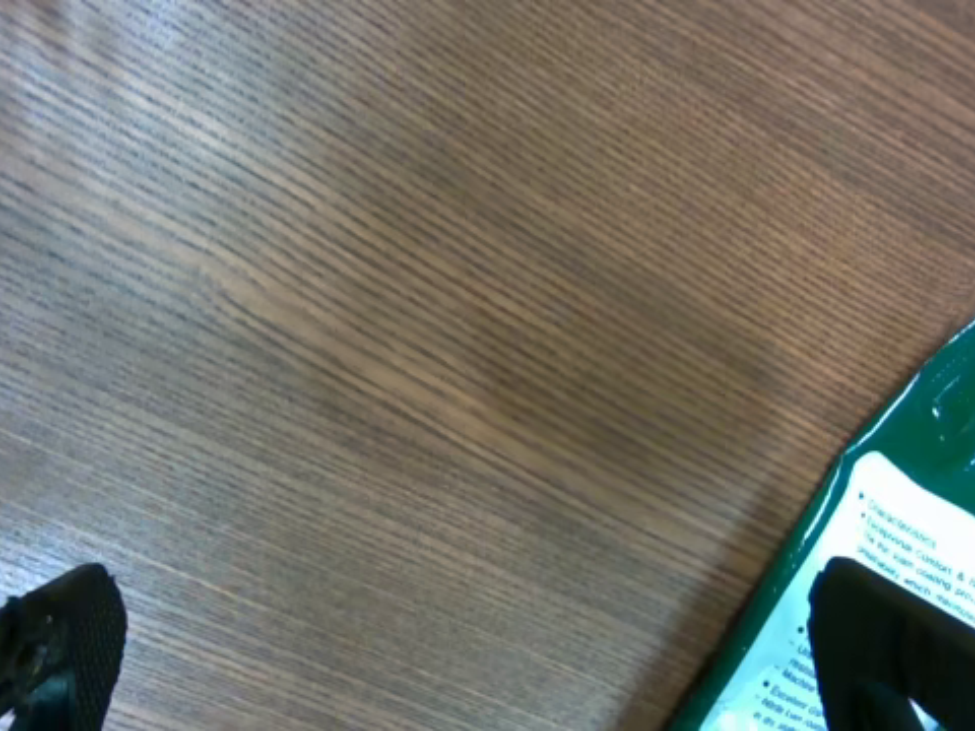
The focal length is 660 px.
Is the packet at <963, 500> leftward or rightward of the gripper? right
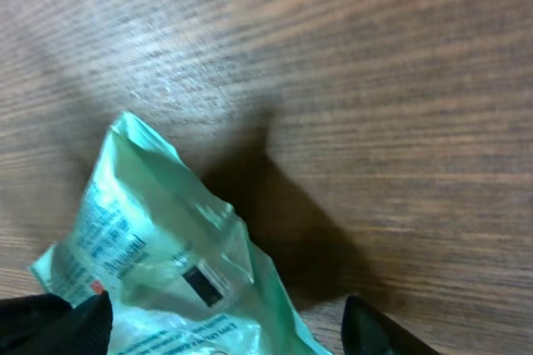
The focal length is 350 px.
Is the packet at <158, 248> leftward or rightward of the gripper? left
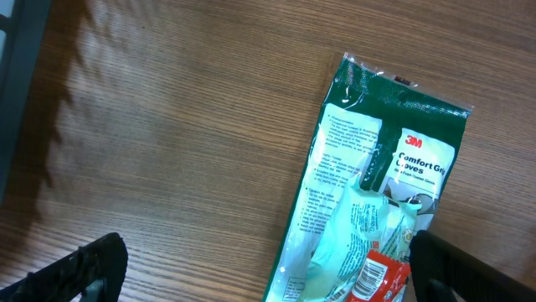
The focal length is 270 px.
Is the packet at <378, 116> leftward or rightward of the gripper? right
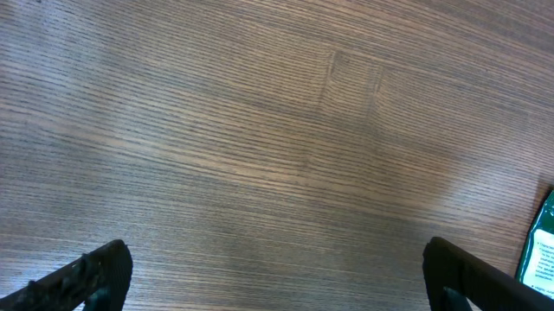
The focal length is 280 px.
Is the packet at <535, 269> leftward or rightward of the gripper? right
